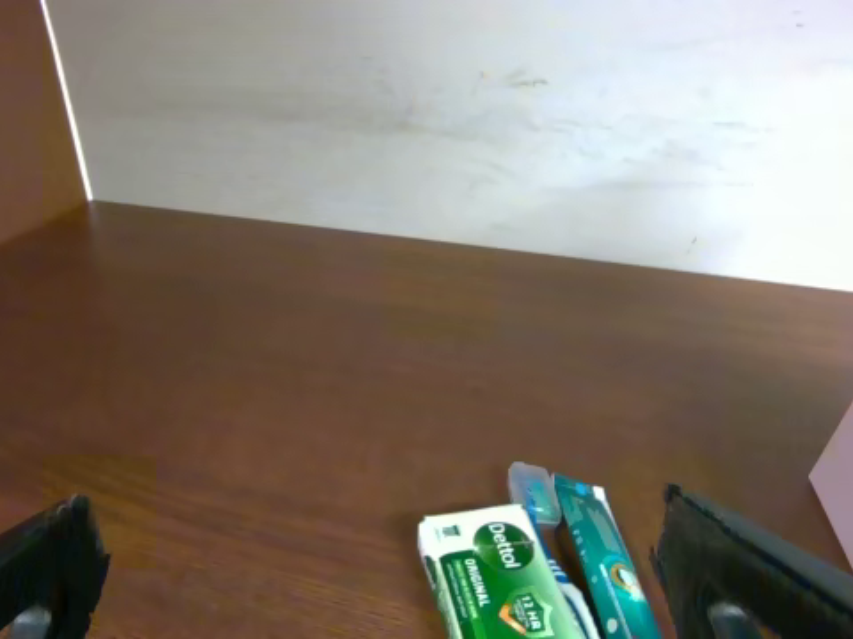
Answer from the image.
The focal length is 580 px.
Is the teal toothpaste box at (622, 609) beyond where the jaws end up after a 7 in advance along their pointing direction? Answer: No.
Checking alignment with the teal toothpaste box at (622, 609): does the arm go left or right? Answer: Right.
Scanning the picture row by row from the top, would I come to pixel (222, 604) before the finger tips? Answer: No.
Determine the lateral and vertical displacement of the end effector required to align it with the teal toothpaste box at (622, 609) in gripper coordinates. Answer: Right by 4.0 in; down by 5.8 in.
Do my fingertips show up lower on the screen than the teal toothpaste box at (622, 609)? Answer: No.
